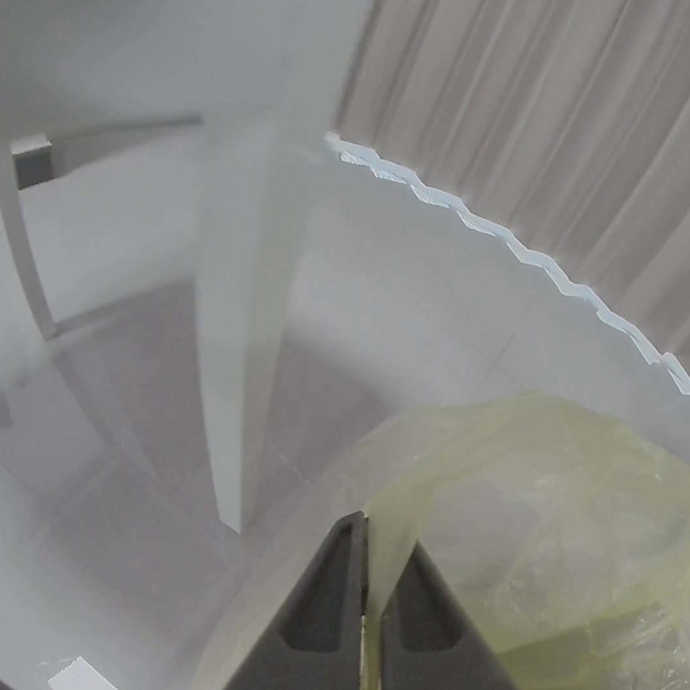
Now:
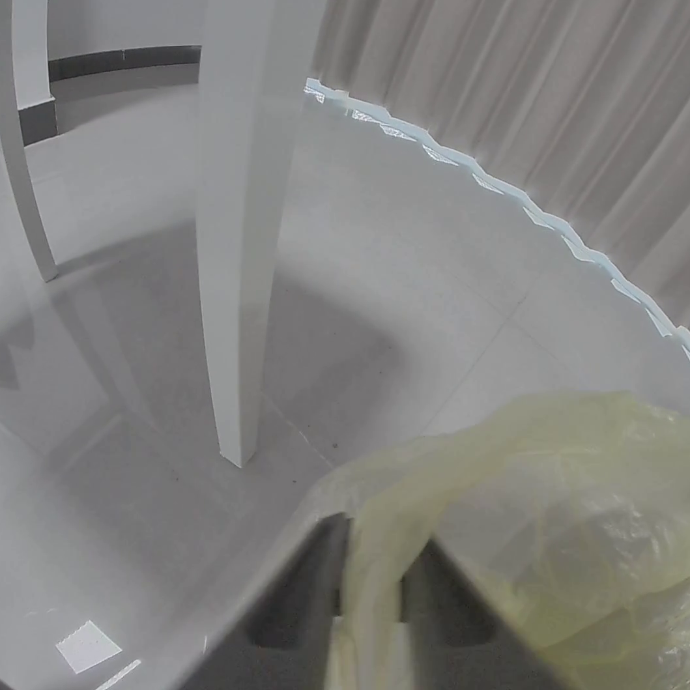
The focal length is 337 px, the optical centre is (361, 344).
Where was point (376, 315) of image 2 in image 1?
[364, 367]
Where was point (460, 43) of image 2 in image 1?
[446, 85]
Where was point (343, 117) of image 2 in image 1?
[335, 161]
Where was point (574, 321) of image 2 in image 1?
[560, 360]
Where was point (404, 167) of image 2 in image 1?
[392, 211]
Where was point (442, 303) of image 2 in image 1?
[428, 351]
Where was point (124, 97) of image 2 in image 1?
[121, 140]
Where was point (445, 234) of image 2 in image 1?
[432, 279]
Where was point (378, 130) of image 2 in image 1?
[369, 173]
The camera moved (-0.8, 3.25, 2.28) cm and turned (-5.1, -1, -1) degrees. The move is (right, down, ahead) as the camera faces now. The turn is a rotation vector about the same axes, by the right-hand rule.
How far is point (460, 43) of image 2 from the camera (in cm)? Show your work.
Match in image 1: (446, 85)
Lens distortion: too large to triangulate
Depth ≈ 92.4 cm
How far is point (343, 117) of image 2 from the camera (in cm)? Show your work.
Match in image 1: (335, 161)
Lens distortion: too large to triangulate
Depth ≈ 112.2 cm
